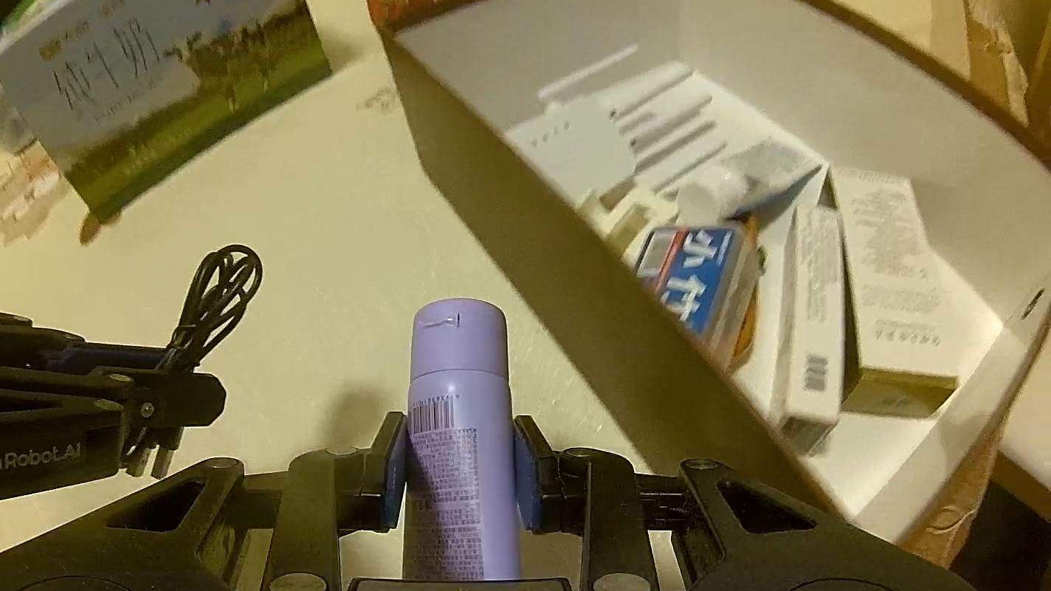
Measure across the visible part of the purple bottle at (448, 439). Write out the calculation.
True size ≈ 2.4 cm
Edge pixels: (409, 439), (512, 439)
Size in pixels = 512 - 409 = 103 px
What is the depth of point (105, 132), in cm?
40.1
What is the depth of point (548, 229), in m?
0.207
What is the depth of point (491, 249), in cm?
31.2
